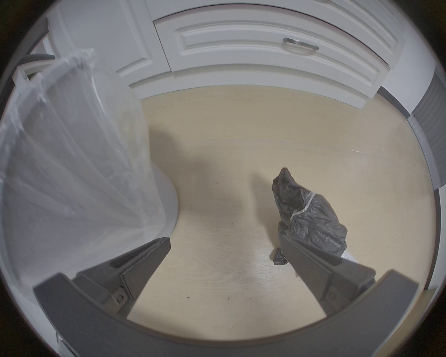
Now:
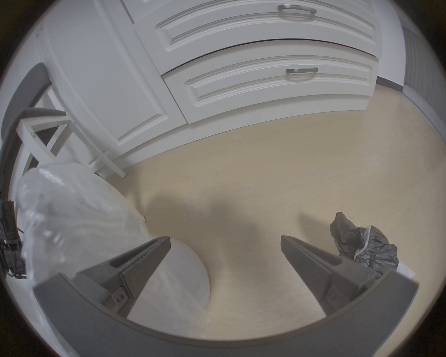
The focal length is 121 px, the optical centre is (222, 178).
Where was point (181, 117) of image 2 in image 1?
[165, 64]
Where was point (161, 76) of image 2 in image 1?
[153, 21]
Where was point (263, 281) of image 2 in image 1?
[206, 228]
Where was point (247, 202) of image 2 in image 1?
[207, 152]
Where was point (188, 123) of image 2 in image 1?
[171, 70]
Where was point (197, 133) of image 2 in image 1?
[179, 83]
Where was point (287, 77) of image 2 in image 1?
[283, 46]
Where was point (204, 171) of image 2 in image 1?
[176, 119]
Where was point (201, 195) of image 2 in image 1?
[167, 140]
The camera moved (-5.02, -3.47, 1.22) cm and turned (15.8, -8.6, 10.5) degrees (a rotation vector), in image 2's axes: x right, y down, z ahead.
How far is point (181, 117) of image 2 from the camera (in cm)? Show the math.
In image 1: (165, 64)
Lens distortion: too large to triangulate
Estimated depth: about 37.6 cm
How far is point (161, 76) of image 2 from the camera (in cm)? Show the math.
In image 1: (153, 21)
Lens distortion: too large to triangulate
Estimated depth: about 25.5 cm
